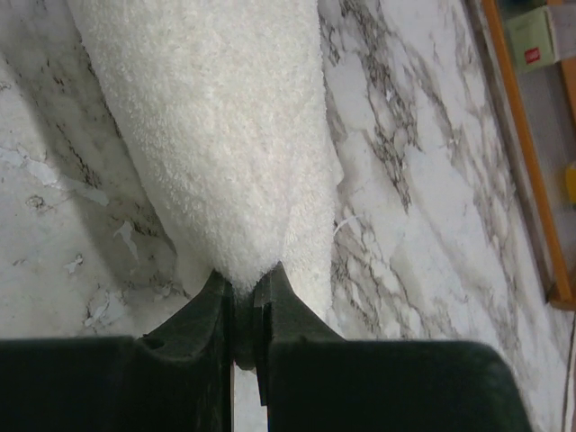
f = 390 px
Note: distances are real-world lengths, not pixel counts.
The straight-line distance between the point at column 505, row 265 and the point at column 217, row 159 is 37 cm.
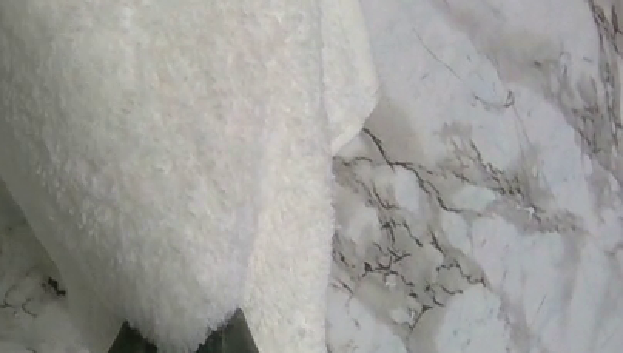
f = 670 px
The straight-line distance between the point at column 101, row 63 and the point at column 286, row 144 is 4 cm.
